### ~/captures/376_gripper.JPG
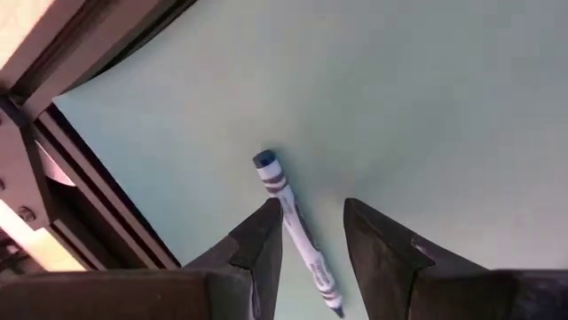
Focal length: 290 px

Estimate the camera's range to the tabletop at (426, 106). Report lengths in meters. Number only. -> 0.084
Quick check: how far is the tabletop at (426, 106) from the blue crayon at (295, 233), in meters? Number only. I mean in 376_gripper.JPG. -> 0.066
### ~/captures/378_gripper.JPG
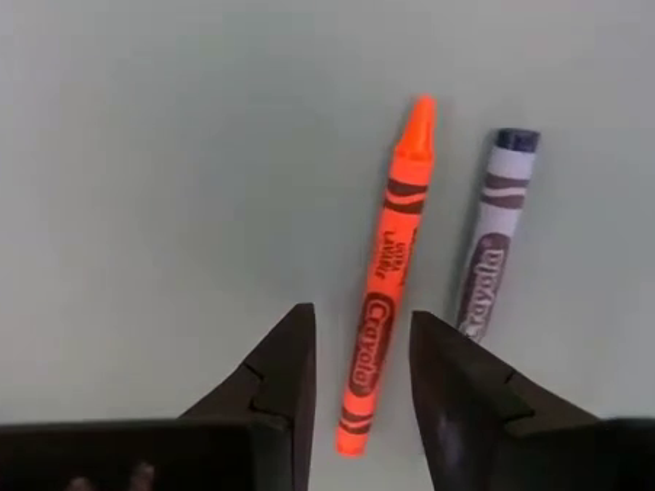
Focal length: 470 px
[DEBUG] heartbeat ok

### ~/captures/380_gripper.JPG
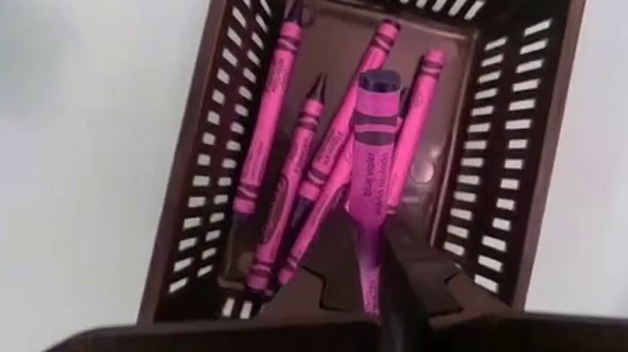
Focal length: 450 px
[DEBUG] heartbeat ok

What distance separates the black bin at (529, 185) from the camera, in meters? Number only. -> 0.141
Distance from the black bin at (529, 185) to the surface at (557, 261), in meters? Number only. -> 0.071
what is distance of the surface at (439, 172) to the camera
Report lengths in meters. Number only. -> 0.187
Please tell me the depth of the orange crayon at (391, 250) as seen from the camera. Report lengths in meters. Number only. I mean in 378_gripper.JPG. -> 0.107
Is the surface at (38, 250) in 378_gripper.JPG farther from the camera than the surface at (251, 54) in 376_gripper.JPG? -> yes
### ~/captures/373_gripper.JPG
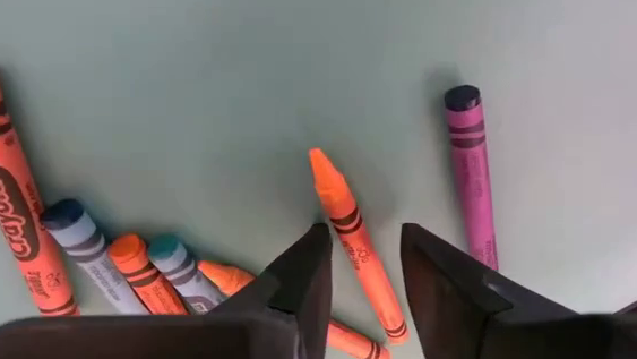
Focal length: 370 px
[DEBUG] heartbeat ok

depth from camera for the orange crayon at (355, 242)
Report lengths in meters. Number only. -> 0.107
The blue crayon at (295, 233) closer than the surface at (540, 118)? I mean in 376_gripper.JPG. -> no
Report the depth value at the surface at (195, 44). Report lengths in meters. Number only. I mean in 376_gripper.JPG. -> 0.097
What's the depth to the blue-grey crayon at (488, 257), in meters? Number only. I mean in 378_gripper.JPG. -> 0.104
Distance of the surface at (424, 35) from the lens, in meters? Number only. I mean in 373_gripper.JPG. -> 0.077
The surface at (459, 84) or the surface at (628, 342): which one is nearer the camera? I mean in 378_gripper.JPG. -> surface at (459, 84)
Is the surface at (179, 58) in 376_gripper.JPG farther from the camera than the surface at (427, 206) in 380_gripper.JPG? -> no
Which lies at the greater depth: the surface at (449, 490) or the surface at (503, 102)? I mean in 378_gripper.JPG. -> surface at (503, 102)
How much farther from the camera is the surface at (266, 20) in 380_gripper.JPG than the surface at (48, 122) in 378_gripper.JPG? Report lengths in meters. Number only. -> 0.068
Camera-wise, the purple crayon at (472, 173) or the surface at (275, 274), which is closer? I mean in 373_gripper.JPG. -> surface at (275, 274)
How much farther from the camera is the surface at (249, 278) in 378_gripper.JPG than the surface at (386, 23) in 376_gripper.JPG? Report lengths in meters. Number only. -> 0.041
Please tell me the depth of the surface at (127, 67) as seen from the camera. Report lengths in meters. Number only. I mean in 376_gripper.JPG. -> 0.109
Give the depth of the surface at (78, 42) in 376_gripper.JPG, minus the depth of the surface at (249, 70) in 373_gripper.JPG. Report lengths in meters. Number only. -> 0.025
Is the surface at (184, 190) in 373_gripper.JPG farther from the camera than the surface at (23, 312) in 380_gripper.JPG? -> no
